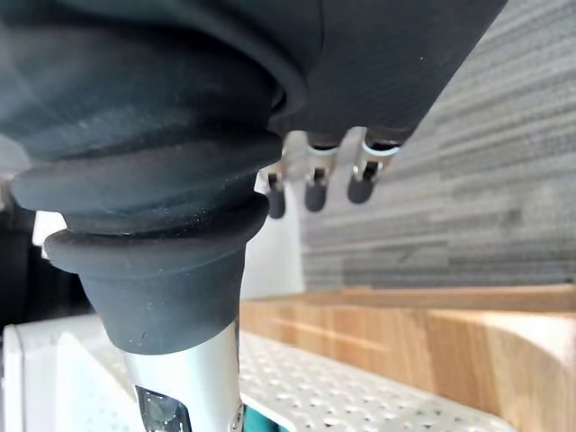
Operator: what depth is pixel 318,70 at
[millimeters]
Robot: 53 mm.
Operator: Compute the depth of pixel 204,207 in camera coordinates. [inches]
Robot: 2.3 in.
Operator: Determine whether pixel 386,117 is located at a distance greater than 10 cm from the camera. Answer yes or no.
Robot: No.
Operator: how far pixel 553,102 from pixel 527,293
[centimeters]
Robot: 48.4 cm.
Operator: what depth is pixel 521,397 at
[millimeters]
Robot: 104 mm.
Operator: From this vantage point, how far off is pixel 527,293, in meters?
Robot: 0.131 m.
